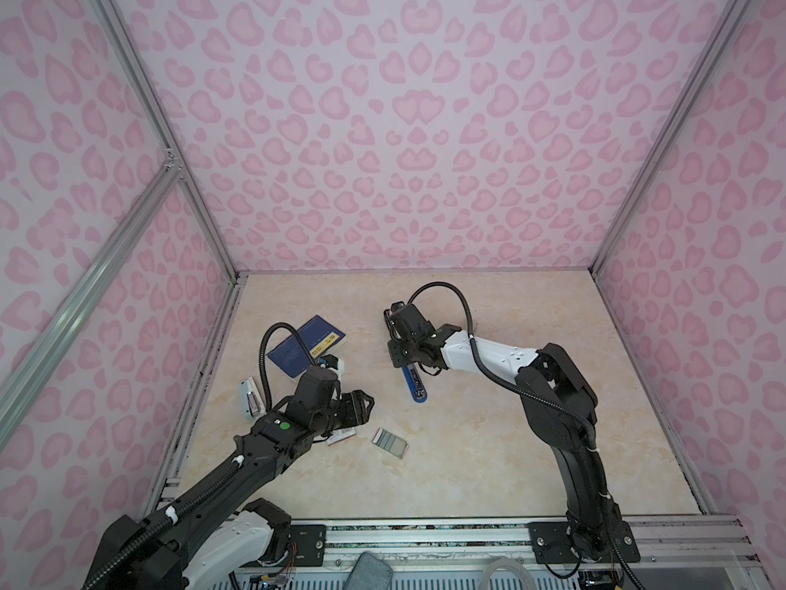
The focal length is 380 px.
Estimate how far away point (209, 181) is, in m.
1.00
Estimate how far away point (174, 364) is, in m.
0.97
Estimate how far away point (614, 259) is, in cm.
119.3
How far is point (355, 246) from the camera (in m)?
1.19
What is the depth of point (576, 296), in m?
1.20
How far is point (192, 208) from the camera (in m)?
1.03
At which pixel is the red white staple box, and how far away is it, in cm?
(337, 435), 88.3 cm
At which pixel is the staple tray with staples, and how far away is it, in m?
(394, 445), 0.874 m
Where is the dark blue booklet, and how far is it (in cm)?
(321, 338), 105.0 cm
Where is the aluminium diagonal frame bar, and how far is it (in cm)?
(164, 178), 87.9 cm
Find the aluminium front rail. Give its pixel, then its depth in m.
(662, 540), 0.765 m
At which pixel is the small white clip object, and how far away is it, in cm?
(251, 397), 94.6 cm
